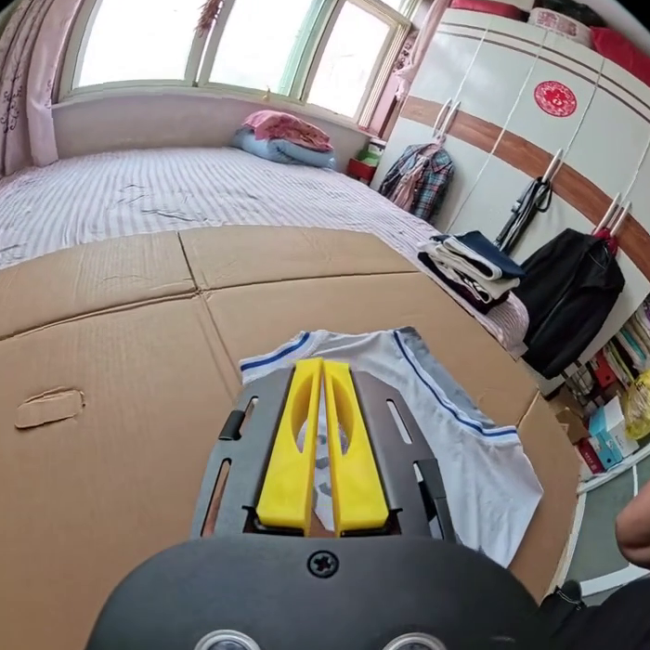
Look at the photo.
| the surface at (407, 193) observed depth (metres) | 2.60 |
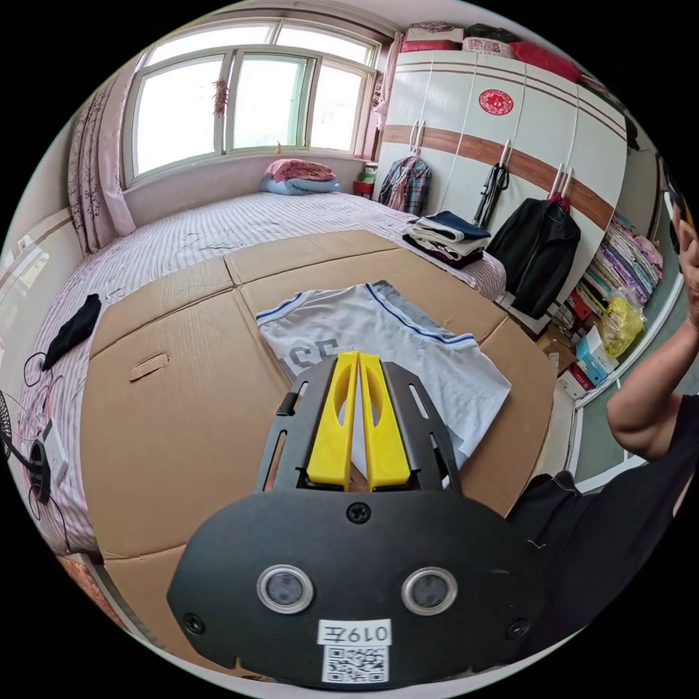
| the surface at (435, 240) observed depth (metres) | 1.01 |
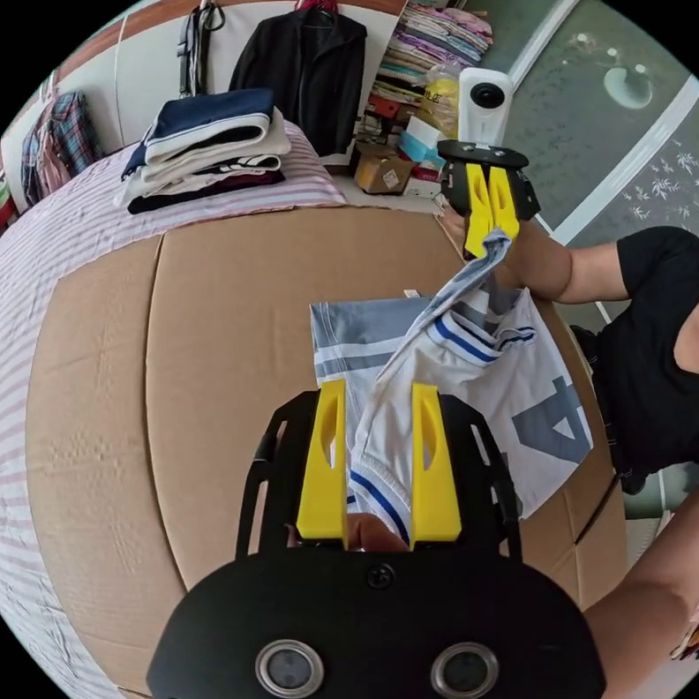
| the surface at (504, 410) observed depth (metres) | 0.35 |
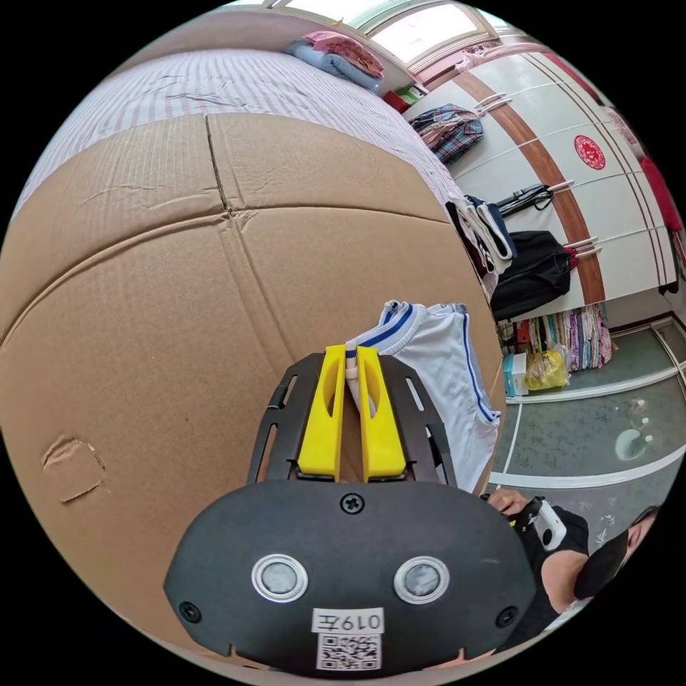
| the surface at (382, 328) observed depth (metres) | 0.29 |
